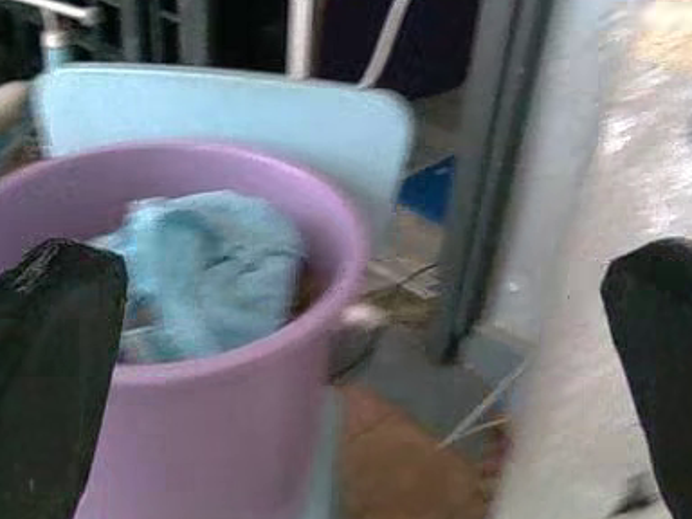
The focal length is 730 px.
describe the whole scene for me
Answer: A purple bin with crumpled light blue cloth-like material inside sits in front of a pale blue panel that looks like a chair back. Dark gripper fingers show at the left and right edges, and there's a grey upright post and a shiny whitish surface on the right. The background is cluttered and the image is a bit blurry.
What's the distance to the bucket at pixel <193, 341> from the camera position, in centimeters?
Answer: 49
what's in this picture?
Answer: A blurry wrist-camera view of a purple bin holding crumpled light blue material, with a pale blue panel behind it and dark gripper fingers at the sides.
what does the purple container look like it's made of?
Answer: It looks like plastic.
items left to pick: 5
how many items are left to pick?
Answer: There are 5 items left to pick.
